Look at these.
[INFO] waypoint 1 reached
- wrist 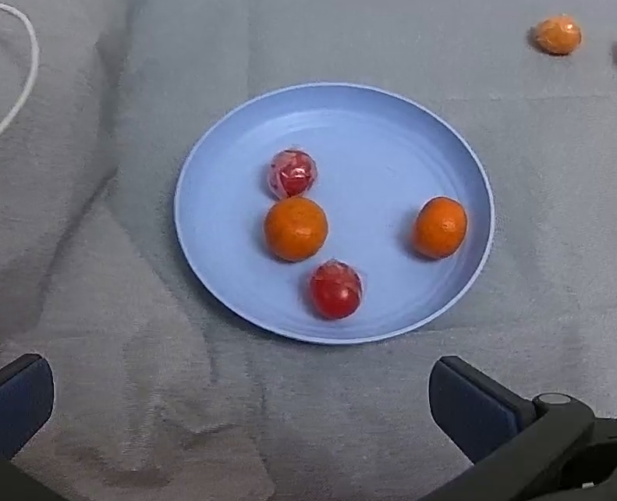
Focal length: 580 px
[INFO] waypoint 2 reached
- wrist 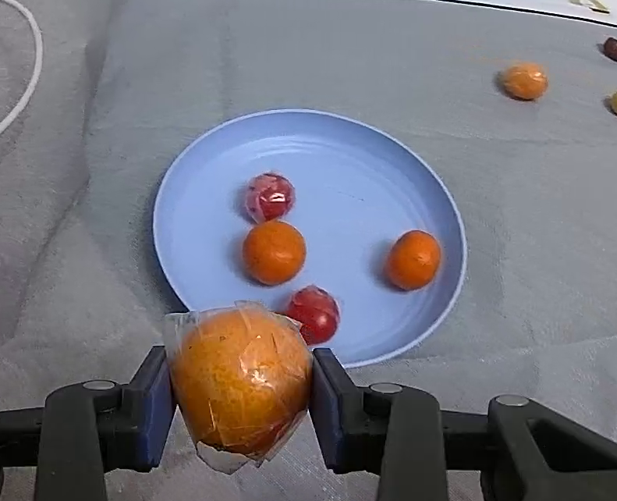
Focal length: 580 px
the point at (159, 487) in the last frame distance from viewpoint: 0.253 meters
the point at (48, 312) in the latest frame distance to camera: 0.277 meters
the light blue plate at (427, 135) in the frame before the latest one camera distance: 0.391 meters
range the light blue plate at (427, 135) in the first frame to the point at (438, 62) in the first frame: 0.103 meters
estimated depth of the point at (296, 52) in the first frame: 0.463 meters
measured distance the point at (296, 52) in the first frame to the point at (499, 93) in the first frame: 0.170 meters
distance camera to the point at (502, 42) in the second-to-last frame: 0.471 meters
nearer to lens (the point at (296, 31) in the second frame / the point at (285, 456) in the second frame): the point at (285, 456) in the second frame
